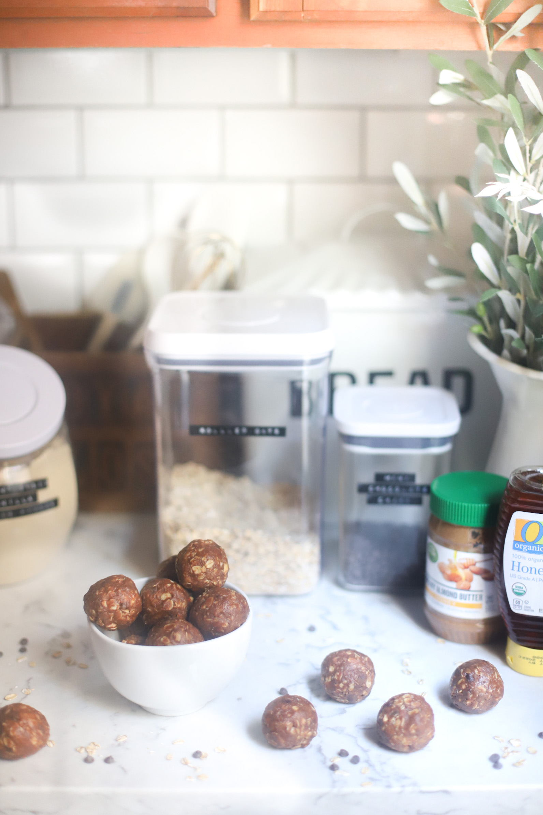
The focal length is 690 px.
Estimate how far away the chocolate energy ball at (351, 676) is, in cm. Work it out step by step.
Endpoints: (348, 648), (348, 703)
Real size ≈ 5.4 cm
Size in the image = 703 − 648 = 55 px
Depth = focal length × real size / size in the image = 690 × 5.4 / 55 = 67.7 cm
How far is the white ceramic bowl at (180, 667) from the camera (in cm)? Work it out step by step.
Endpoints: (92, 646), (250, 638)
Real size ≈ 14.7 cm
Size in the image = √((250 − 92)² + (646 − 638)²) = 158 px
Depth = focal length × real size / size in the image = 690 × 14.7 / 158 = 64.2 cm
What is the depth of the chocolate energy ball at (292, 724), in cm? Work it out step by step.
Endpoints: (261, 721), (317, 721)
Real size ≈ 5.1 cm
Size in the image = 317 − 261 = 56 px
Depth = focal length × real size / size in the image = 690 × 5.1 / 56 = 62.8 cm
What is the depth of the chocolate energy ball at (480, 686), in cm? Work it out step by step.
Endpoints: (449, 687), (504, 687)
Real size ≈ 5.4 cm
Size in the image = 504 − 449 = 55 px
Depth = focal length × real size / size in the image = 690 × 5.4 / 55 = 67.7 cm
